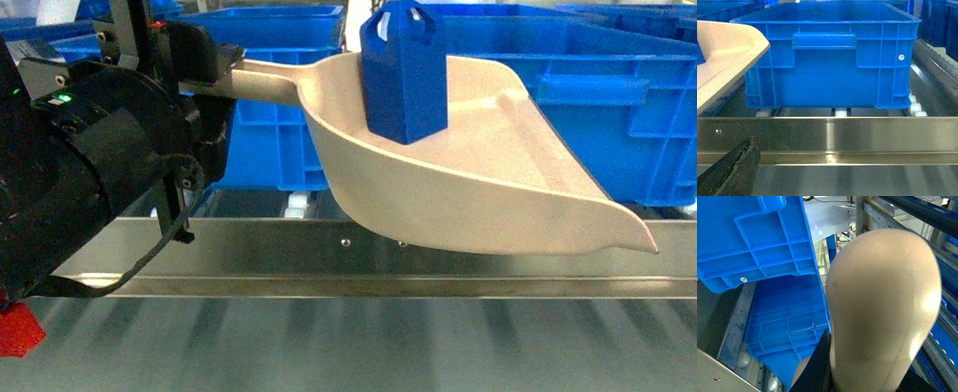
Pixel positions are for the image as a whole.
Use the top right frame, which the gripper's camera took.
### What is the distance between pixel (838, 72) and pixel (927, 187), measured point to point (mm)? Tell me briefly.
About 509 mm, straight-line.

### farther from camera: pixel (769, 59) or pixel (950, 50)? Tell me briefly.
Probably pixel (950, 50).

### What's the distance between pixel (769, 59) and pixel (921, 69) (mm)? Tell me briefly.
About 419 mm, straight-line.

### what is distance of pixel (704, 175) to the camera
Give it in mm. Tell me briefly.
I'd estimate 79 mm.

